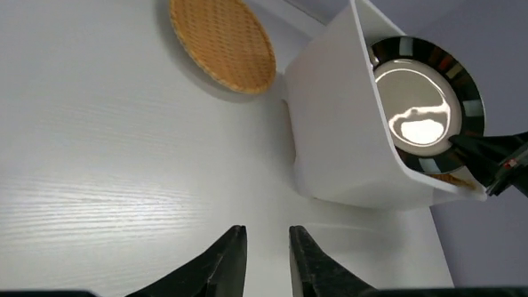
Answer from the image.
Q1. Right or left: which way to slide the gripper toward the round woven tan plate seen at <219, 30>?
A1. left

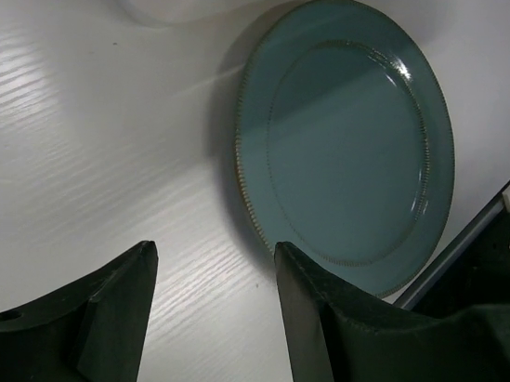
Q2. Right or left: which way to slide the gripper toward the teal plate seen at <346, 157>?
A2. right

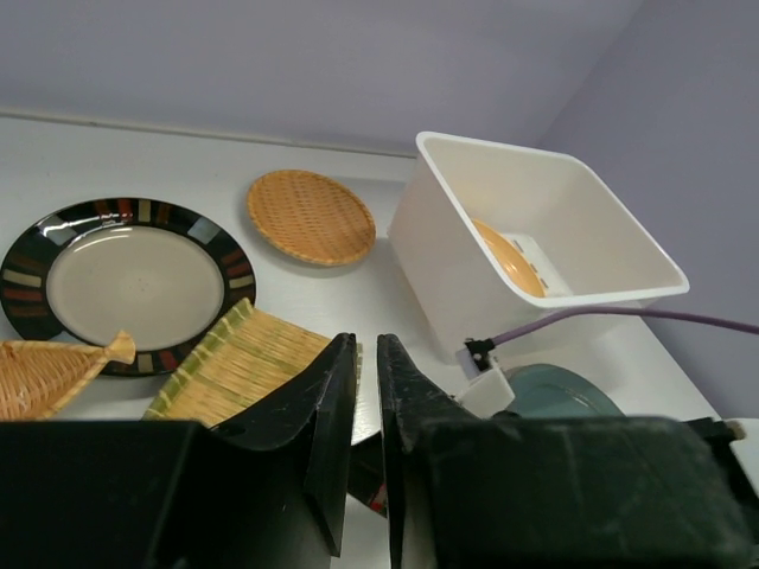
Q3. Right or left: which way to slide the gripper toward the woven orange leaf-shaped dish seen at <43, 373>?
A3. left

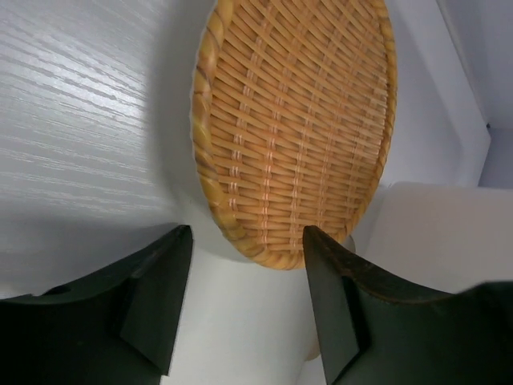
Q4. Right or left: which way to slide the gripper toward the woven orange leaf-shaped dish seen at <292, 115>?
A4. right

